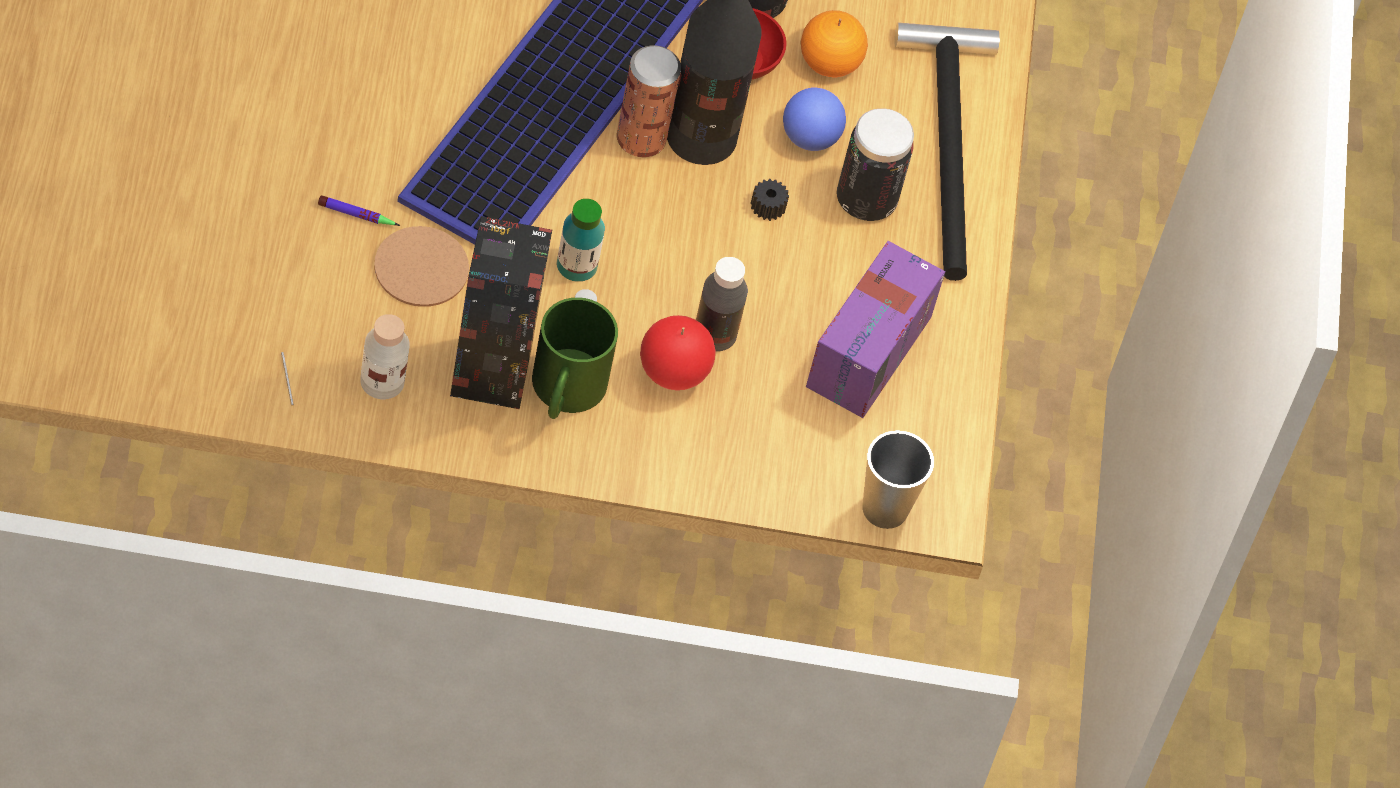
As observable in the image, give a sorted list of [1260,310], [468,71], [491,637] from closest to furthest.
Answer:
1. [491,637]
2. [1260,310]
3. [468,71]

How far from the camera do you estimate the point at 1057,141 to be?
588.0cm

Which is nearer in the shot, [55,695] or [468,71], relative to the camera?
[55,695]

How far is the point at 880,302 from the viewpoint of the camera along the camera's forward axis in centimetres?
472.4

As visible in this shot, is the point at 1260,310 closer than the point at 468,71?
Yes

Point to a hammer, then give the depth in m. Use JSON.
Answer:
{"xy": [950, 124], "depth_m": 4.934}

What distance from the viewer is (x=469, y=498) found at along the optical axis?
5485mm

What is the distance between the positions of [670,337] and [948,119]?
451mm

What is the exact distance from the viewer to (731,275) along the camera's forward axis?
184.28 inches

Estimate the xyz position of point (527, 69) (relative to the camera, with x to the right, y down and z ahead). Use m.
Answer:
(-0.182, -0.343, 4.917)

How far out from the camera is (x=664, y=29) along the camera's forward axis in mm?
4965

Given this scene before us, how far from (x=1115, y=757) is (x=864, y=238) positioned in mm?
670

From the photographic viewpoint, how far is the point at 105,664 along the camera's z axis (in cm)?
444.1

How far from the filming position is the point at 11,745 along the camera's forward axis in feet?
15.087

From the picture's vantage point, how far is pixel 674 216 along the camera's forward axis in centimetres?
485.5

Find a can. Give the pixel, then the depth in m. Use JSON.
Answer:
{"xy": [648, 101], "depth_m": 4.803}

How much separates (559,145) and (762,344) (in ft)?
1.012

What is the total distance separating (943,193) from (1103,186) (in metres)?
0.993

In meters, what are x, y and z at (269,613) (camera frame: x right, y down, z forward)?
(-0.400, 0.204, 4.325)
